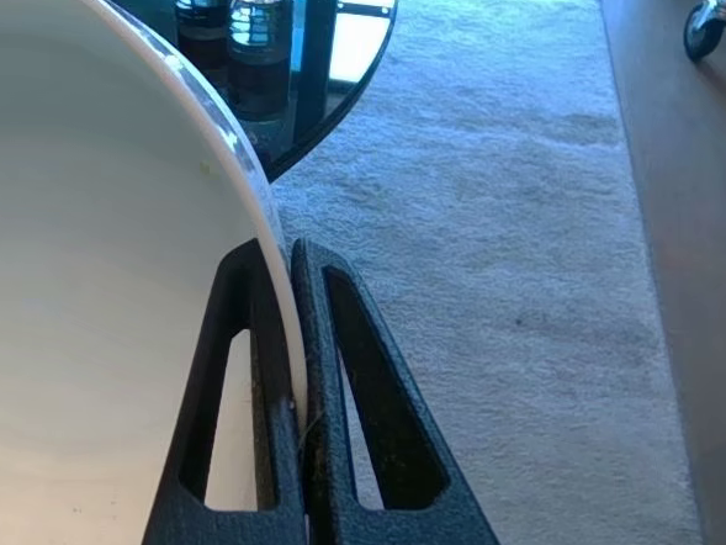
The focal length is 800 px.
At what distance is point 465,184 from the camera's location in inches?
50.39

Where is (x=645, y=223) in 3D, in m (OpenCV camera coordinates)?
(0.409, -0.071, 1.269)

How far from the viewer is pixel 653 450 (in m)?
0.981

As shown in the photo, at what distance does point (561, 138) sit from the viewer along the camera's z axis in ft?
4.572

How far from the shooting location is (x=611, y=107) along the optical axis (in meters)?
1.476

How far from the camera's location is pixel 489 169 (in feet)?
4.305

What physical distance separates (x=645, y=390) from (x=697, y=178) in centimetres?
47.1

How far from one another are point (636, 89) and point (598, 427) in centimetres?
76.5

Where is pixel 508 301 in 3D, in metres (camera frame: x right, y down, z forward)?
(0.188, 0.040, 1.113)

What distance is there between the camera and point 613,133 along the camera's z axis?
1422mm

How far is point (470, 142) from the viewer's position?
135.4 centimetres

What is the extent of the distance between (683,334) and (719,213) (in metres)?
0.277

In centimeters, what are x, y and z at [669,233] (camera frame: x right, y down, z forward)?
(44.0, -5.6, 125.9)

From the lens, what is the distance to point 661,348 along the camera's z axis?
1.097 meters

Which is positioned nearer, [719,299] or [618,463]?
[618,463]

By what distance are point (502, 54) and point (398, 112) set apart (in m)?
0.287

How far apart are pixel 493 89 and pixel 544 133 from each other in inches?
5.57

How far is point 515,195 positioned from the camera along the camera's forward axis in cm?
127.5

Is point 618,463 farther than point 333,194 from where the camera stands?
No

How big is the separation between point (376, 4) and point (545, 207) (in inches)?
23.53
